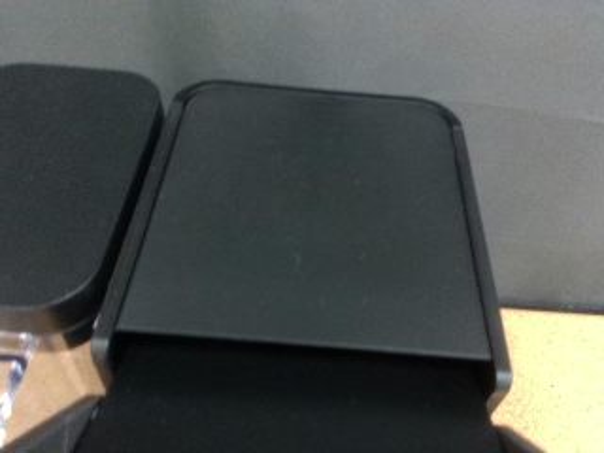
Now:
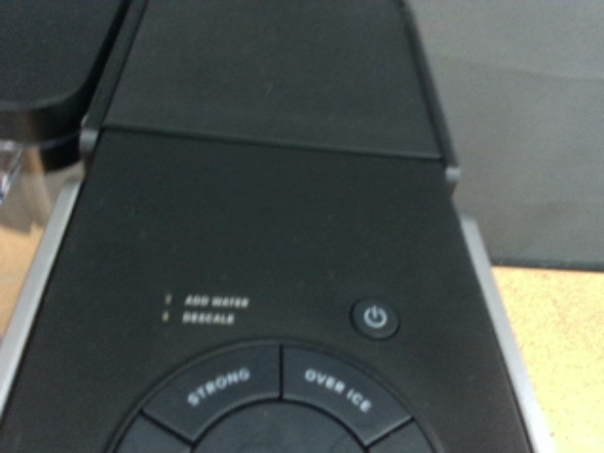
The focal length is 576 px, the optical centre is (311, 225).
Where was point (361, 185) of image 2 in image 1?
[394, 408]
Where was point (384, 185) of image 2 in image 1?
[420, 407]
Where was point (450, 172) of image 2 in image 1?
[500, 377]
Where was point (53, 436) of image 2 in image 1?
out of view
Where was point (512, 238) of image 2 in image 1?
[582, 285]
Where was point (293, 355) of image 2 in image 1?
out of view
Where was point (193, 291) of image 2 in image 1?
out of view
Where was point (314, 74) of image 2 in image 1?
[348, 235]
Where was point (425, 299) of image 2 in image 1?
out of view
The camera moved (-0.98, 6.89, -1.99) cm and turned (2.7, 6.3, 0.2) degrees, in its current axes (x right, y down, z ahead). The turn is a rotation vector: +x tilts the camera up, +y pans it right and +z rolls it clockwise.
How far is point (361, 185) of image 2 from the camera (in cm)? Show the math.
In image 1: (394, 408)
Lens distortion: small
With the camera's turn undone = (394, 408) rotated by (-2.7, -6.3, -0.2) degrees = (332, 436)
Parallax in y = 436 - 185 = 251 px
Pixels from centre = 436 - 225 = 211 px
Depth = (focal length × move down - pixels from centre × move ahead) / parallax = (576 × 6.89 - 211 × (-1.99)) / 251 = (3968.64 - (-419.89)) / 251 = 4388.53 / 251 = 17.5 cm
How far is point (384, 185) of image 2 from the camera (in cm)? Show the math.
In image 1: (420, 407)
Lens distortion: small
With the camera's turn undone = (420, 407) rotated by (-2.7, -6.3, -0.2) degrees = (357, 434)
Parallax in y = 434 - 185 = 249 px
Pixels from centre = 434 - 225 = 209 px
Depth = (focal length × move down - pixels from centre × move ahead) / parallax = (576 × 6.89 - 209 × (-1.99)) / 249 = (3968.64 - (-415.91)) / 249 = 4384.55 / 249 = 17.6 cm
